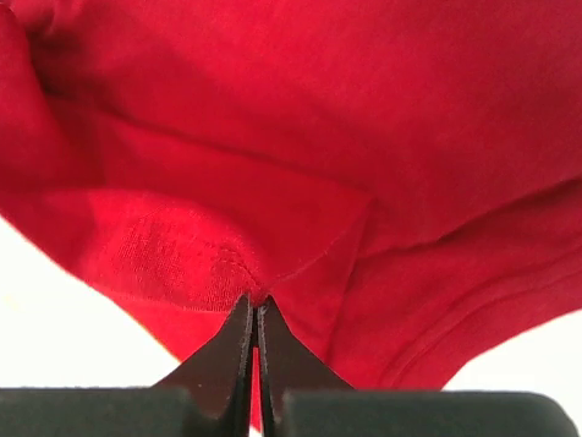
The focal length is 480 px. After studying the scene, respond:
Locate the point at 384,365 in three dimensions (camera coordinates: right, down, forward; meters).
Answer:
(0.044, 0.069, 0.226)

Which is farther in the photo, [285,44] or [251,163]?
[251,163]

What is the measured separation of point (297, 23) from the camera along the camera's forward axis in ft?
0.62

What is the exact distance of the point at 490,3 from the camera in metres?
0.16

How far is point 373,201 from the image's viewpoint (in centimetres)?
20.0

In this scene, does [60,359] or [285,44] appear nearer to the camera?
[285,44]

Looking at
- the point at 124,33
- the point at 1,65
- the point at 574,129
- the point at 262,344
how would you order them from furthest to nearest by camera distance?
1. the point at 124,33
2. the point at 1,65
3. the point at 574,129
4. the point at 262,344

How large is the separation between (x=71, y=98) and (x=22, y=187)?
65mm

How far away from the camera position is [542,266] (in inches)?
7.25

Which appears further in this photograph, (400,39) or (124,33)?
(124,33)

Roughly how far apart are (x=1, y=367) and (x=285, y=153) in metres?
0.33

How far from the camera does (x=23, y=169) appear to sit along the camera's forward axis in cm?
19.6

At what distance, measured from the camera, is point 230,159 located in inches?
8.63

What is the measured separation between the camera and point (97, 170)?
0.727ft

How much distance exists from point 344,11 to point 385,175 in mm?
63

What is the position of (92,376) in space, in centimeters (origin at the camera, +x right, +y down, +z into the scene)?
(-14.2, 11.2, 32.8)

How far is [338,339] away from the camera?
230 mm

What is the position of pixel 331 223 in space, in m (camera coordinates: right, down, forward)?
(0.017, 0.002, 0.199)

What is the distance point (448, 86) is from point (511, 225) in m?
0.06

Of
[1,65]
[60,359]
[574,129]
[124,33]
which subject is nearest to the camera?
[574,129]

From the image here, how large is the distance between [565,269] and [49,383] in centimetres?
35.5

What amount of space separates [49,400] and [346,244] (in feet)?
0.58

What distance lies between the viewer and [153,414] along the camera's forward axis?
3.2cm
